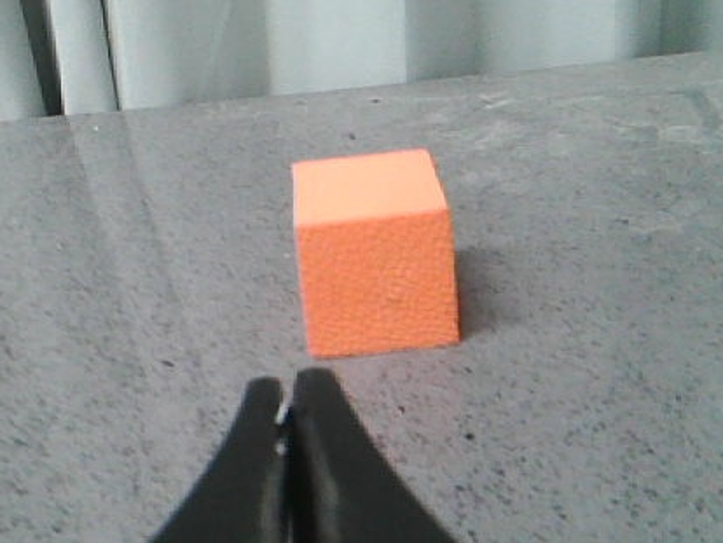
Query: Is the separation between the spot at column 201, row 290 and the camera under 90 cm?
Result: yes
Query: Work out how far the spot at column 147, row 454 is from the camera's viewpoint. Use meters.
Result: 0.304 m
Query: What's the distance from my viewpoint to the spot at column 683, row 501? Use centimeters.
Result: 27.2 cm
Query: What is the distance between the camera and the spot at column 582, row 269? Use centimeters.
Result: 39.5 cm
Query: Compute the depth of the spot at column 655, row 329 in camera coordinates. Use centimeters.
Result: 35.2 cm
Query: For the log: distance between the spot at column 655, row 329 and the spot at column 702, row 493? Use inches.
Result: 3.5 in
